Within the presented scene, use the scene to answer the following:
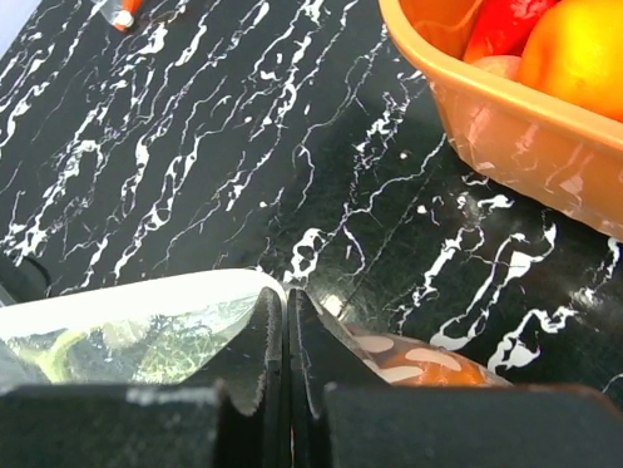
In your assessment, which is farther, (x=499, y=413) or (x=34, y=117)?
(x=34, y=117)

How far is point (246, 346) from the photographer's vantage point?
0.096m

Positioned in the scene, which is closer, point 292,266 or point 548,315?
point 548,315

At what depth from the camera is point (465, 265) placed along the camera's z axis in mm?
358

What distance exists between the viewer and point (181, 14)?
54.0cm

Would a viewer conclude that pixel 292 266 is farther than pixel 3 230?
No

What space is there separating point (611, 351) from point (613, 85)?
0.171m

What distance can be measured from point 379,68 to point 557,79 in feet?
0.694

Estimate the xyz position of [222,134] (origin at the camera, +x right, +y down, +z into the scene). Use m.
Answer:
(-0.086, -0.095, 0.469)

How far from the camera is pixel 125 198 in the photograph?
48.8cm

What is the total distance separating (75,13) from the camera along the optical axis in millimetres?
608

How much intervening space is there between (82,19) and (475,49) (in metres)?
0.498

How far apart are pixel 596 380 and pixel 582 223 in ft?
0.339

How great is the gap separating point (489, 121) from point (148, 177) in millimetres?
345

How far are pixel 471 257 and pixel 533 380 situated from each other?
9.1cm

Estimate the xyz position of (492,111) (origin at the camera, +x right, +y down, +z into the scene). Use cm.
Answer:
(8.6, -5.9, 23.7)

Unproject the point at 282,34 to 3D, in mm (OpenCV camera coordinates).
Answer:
(-29, -195, 480)

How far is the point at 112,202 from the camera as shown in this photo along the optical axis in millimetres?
493

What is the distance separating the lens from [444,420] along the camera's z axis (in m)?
0.033

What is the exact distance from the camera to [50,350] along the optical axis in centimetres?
18.7

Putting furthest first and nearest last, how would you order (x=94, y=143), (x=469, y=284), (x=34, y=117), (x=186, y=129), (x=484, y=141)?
(x=34, y=117)
(x=94, y=143)
(x=186, y=129)
(x=469, y=284)
(x=484, y=141)

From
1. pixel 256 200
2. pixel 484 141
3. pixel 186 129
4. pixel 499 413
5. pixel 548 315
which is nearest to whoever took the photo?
pixel 499 413

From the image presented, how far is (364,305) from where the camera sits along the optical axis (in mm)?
374
